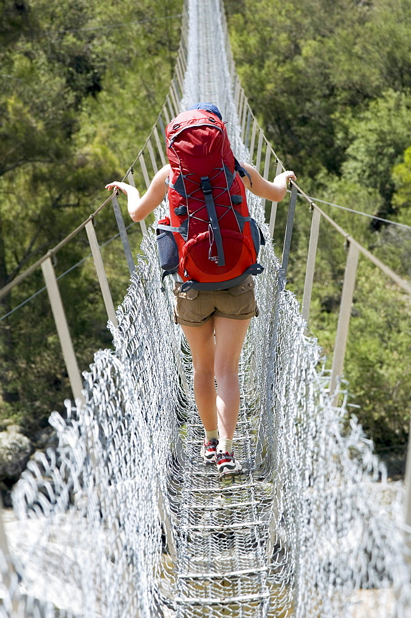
How long do you think the khaki shorts is?
(A) 0.36 metres
(B) 0.21 metres
Answer: (A)
The backpack compression strap at pixel (213, 219), length end to end?
(A) 1.62 metres
(B) 0.18 metres
(C) 0.78 metres
(D) 0.38 metres
Answer: (D)
Before I do anything, I need to know how wide the red backpack is.
(A) 0.37 metres
(B) 0.58 metres
Answer: (A)
